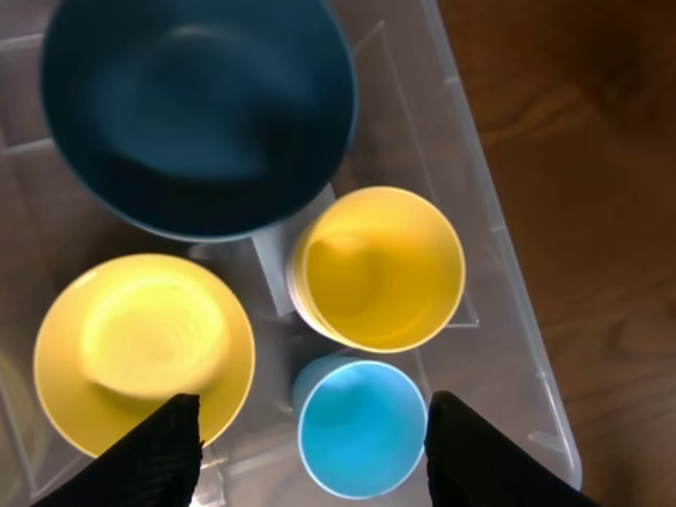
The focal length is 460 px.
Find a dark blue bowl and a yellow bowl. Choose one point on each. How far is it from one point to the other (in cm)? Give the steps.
Dark blue bowl: at (197, 89), depth: about 31.2 cm
Yellow bowl: at (145, 338), depth: about 30.2 cm
Difference across the image: about 17.2 cm
Depth difference = 31.2 - 30.2 = 1.0 cm
Straight-line distance = sqrt(difference across the image^2 + depth difference^2) = sqrt(17.2^2 + 1.0^2) = 17.2 cm
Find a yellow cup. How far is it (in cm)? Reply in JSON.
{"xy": [376, 265], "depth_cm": 28.6}
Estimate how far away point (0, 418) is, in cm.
23.1
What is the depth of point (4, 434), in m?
0.229
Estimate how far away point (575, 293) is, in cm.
40.3
